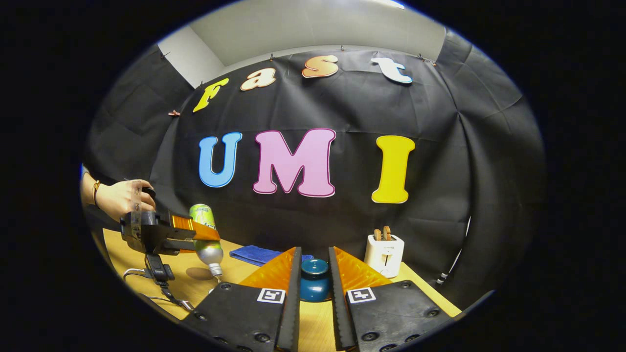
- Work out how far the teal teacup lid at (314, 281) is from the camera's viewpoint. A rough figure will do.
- 9 cm
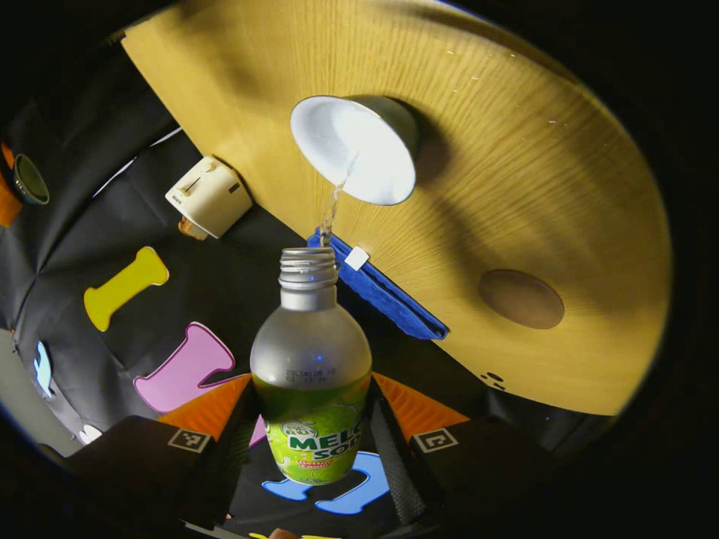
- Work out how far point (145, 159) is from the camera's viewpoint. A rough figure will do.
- 34 cm
